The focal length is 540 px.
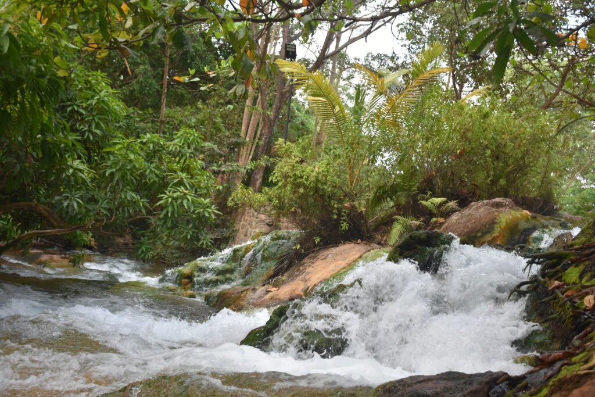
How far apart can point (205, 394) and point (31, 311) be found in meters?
3.75

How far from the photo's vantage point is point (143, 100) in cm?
1853

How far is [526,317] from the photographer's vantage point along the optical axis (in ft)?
17.1

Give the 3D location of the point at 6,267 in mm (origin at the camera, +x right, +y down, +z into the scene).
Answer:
(-5388, 1270, 9938)

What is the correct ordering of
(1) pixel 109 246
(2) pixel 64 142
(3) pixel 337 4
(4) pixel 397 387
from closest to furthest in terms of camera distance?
(4) pixel 397 387 → (2) pixel 64 142 → (3) pixel 337 4 → (1) pixel 109 246

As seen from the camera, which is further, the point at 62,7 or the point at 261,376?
the point at 261,376

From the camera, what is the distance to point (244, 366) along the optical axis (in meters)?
4.85

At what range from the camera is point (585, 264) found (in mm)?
4602

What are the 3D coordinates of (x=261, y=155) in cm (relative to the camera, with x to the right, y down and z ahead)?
(-111, -133, 1659)

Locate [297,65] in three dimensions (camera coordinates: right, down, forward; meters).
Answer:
(0.01, -2.32, 9.38)

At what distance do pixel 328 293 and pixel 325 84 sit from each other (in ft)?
14.0

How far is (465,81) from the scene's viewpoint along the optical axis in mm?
17078

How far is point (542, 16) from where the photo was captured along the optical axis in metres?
1.92

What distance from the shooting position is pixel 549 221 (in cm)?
921

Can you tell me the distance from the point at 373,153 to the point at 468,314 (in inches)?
164

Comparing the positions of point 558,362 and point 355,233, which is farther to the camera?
point 355,233

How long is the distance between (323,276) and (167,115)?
8.77 m

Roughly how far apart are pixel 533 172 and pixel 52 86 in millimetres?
8664

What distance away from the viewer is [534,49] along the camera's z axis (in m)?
1.82

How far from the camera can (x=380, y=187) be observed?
32.9ft

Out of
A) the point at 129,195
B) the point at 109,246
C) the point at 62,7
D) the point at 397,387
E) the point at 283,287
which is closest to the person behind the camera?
the point at 62,7

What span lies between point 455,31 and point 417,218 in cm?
806

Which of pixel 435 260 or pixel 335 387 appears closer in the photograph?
pixel 335 387
